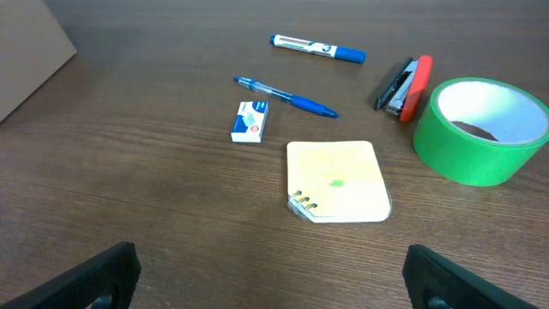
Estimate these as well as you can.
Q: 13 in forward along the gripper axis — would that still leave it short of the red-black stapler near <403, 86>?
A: no
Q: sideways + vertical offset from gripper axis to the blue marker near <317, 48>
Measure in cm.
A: 6 cm right / 4 cm up
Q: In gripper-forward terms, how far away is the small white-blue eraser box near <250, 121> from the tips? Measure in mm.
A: 210 mm
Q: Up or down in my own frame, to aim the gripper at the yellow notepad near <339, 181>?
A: down
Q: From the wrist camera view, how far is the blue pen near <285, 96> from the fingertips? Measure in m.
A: 0.26 m
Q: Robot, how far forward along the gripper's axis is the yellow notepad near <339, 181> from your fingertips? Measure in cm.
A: 14 cm
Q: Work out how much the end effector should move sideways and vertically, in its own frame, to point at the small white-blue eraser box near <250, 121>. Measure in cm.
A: 2 cm left / 2 cm down
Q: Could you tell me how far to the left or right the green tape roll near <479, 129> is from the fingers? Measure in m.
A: 0.21 m right
